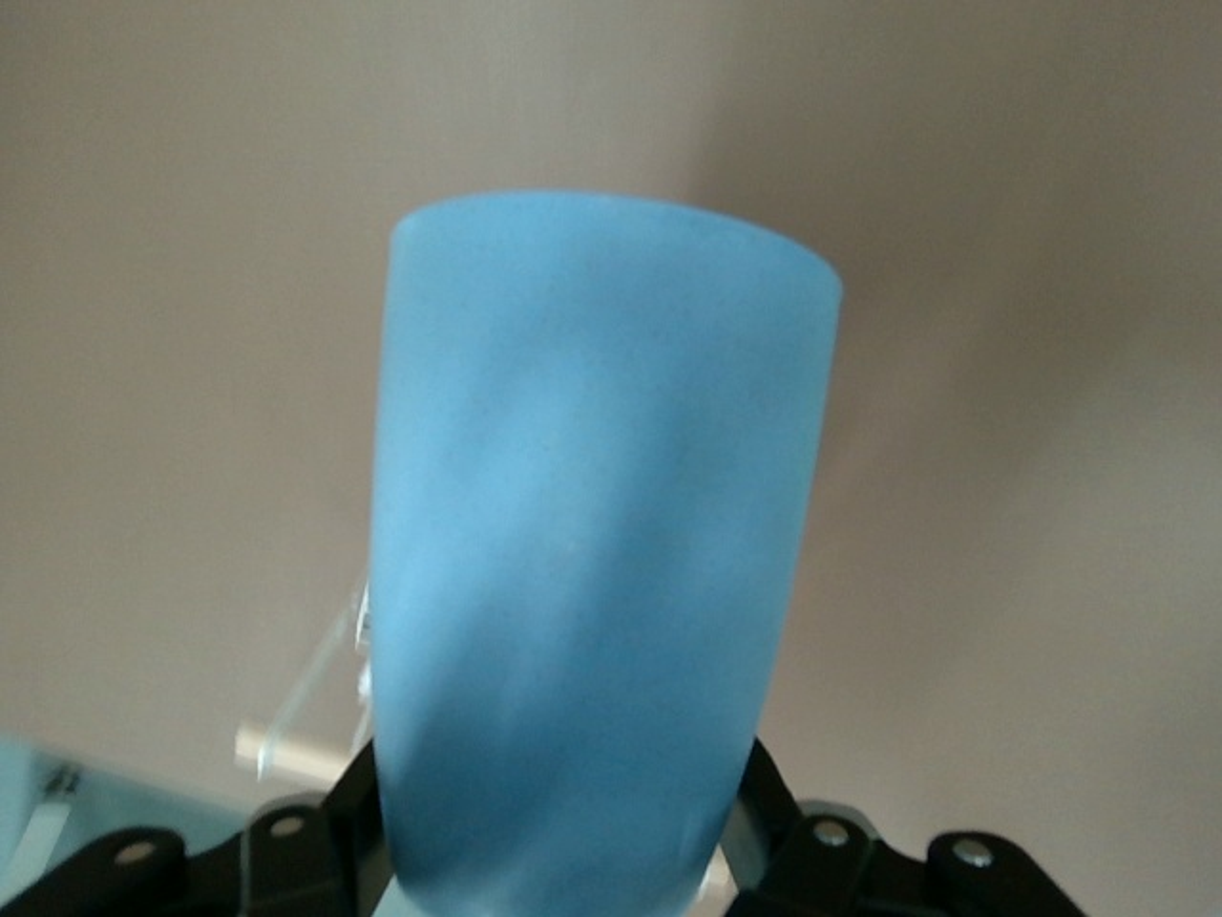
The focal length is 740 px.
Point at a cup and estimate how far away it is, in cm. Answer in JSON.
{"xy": [594, 574], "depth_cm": 10.8}
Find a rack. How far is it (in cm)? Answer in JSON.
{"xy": [308, 698], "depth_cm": 54.2}
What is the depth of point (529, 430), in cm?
10.3
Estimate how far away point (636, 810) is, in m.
0.121
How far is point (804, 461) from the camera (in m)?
0.119
